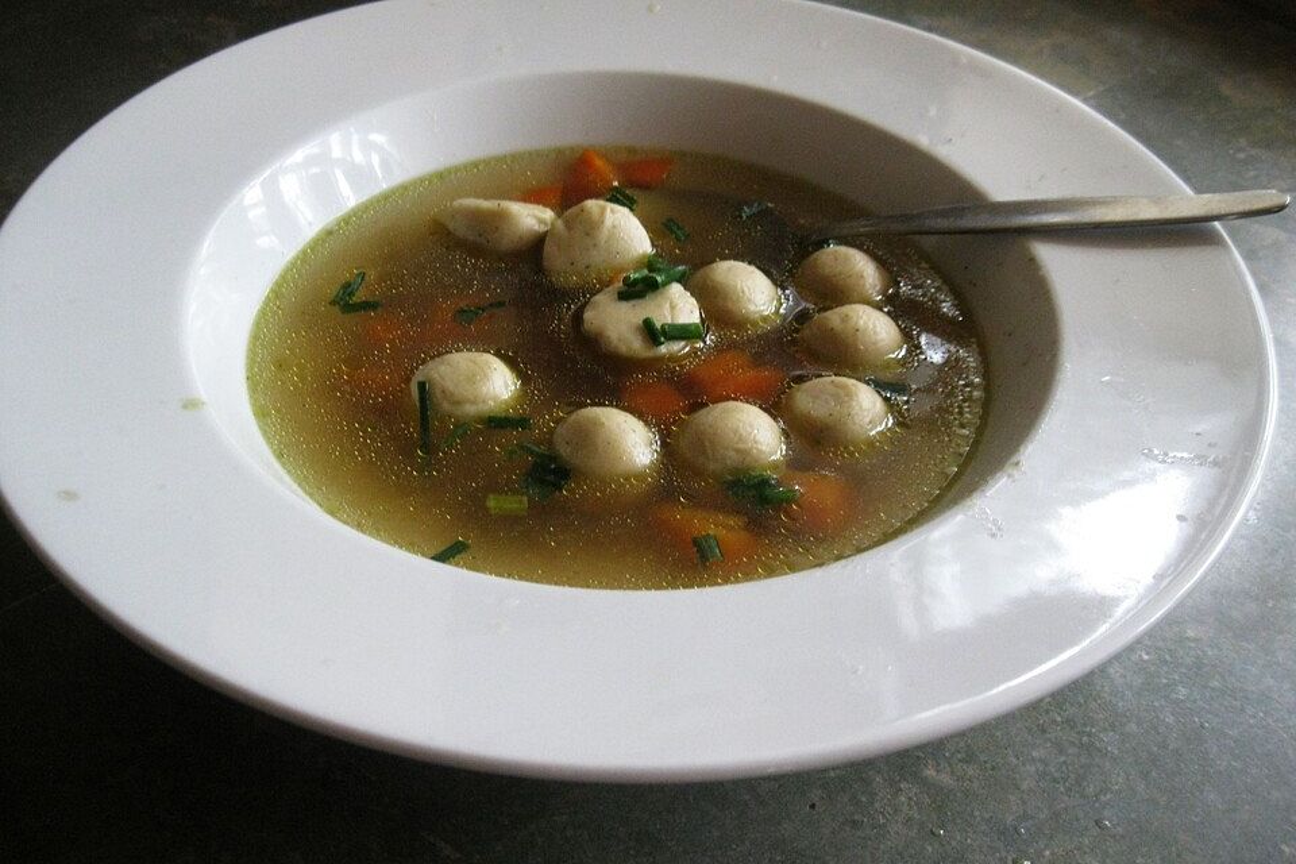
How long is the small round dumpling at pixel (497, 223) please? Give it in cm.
2.7 centimeters
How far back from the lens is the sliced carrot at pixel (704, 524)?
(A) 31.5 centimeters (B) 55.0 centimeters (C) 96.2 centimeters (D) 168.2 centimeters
(A) 31.5 centimeters
